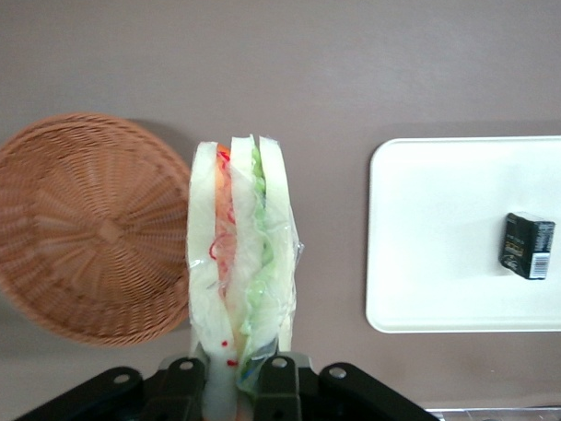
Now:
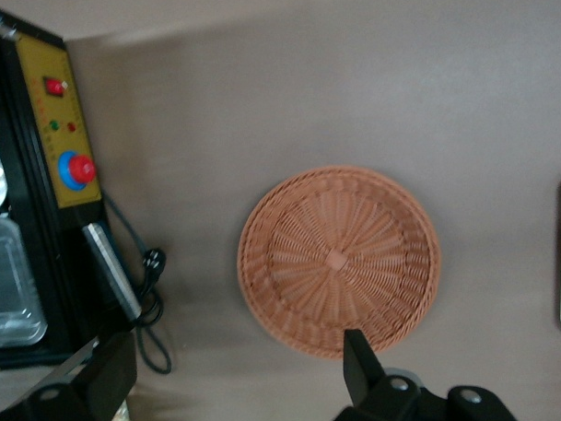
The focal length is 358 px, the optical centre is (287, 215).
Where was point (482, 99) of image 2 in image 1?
[280, 47]
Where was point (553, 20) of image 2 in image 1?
out of view
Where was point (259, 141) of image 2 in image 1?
[15, 78]
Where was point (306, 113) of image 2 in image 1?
[71, 48]
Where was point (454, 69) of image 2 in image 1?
[247, 7]
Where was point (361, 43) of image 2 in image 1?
out of view
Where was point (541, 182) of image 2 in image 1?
[347, 155]
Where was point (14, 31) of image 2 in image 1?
out of view
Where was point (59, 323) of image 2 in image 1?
out of view
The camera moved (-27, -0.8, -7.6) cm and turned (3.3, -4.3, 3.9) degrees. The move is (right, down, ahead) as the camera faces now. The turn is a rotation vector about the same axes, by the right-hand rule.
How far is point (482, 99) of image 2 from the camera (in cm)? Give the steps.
Same point in image 1: (280, 47)
Lens distortion: small
With the camera's turn undone = (280, 47) rotated by (-3.3, 4.3, -3.9) degrees = (296, 71)
Shift in x = 296 - 482 = -186 px
Pixels from centre = 296 - 287 = 9 px
Depth = (focal length × move right - pixels from centre × move ahead) / shift = (358 × (-27) - 9 × (-7.6)) / (-186) = (-9666 - (-68.4)) / (-186) = -9597.6 / (-186) = 51.6 cm
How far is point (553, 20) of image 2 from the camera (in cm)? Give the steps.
Same point in image 1: out of view, so can't triangulate
Depth ≈ 48.8 cm
